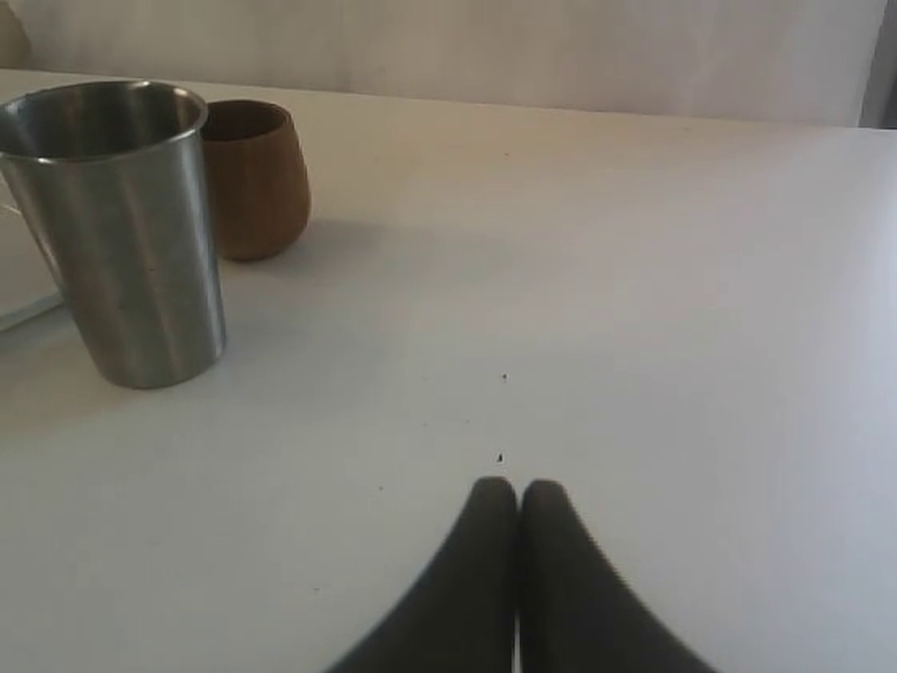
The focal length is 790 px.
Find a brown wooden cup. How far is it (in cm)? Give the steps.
Pixel: (258, 179)
Edge pixels: (249, 101), (267, 257)
Size in the image = √((267 - 249)² + (257 - 101)²) = 157 px
True size ≈ 9.1 cm
Depth = focal length · true size / size in the image = 790 · 9.1 / 157 = 45.8 cm
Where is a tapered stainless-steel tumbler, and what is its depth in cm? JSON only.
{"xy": [101, 159], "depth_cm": 29.1}
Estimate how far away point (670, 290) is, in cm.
45.3
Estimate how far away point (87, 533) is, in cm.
29.7
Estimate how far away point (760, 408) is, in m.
0.369
